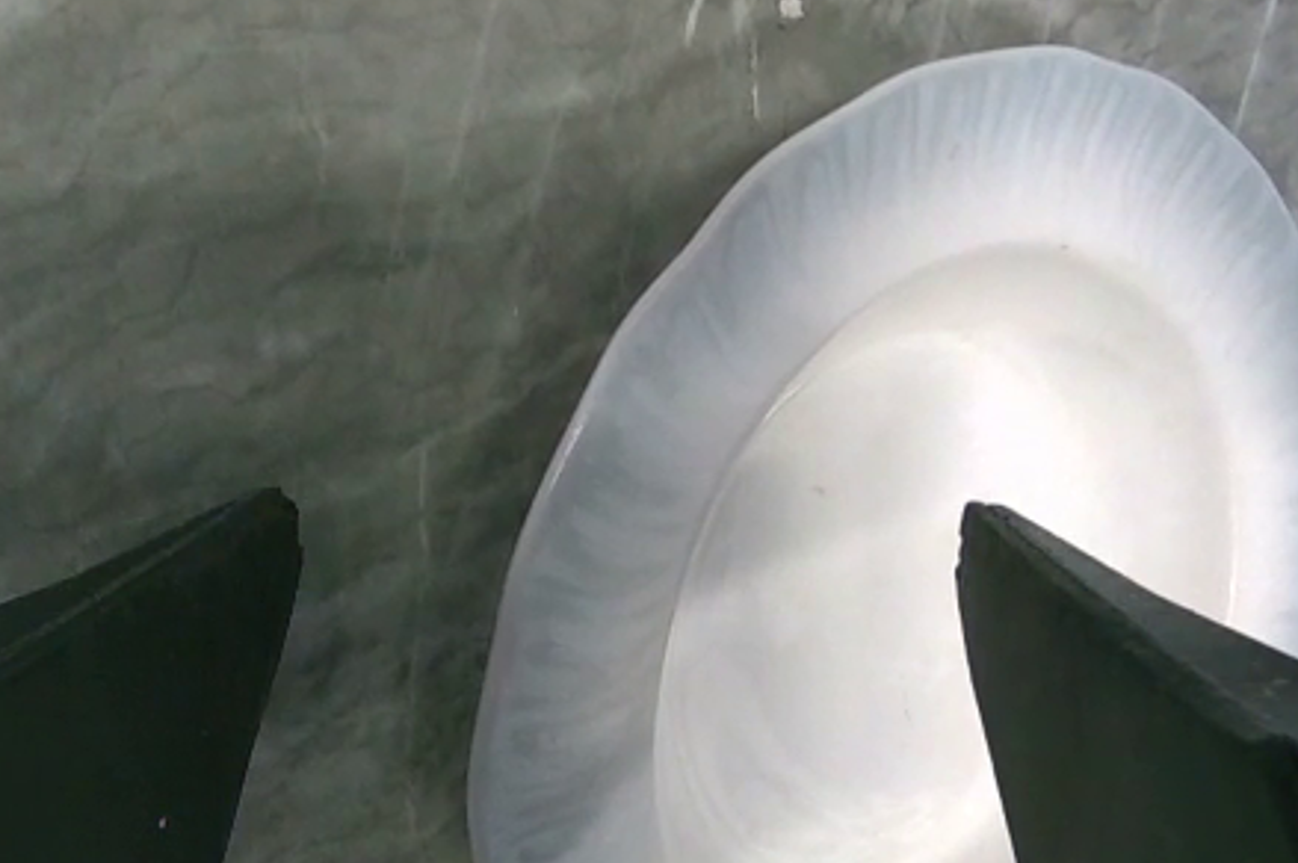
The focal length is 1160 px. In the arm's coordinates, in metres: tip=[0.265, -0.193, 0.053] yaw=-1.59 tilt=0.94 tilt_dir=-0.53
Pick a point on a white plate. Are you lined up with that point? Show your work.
White plate: at (1018, 282)
Where the gripper would land, going straight down: (614, 519)
Offset right in the image ≈ 0.090 m
Offset up in the image ≈ 0.032 m
Image right, in the arm's axes = (cos(yaw), sin(yaw)) = (cos(-1.59), sin(-1.59)) = (-0.019, -1.000)
Image up, in the arm's axes = (-sin(yaw), cos(yaw)) = (1.000, -0.019)
Move = offset right × image right + offset up × image up = 0.090 × (-0.019, -1.000) + 0.032 × (1.000, -0.019) = (0.030, -0.091) m
New position = tip + move = (0.265, -0.193) + (0.030, -0.091) = (0.295, -0.284) m
Length of the move = √(0.030² + (-0.091)²) = 0.096 m
Lined up (within 0.02 m)? 0.096 ≥ 0.02, so no
